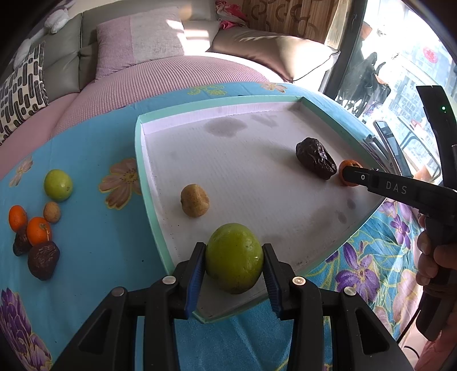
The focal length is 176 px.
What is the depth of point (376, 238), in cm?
15.7
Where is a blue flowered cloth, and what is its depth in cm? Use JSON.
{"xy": [94, 256], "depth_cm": 11.6}
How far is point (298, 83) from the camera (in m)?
0.470
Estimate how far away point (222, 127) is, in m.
0.226
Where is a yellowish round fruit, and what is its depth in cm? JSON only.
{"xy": [195, 200], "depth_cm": 13.5}
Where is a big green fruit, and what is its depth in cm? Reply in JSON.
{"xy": [234, 256], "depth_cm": 9.7}
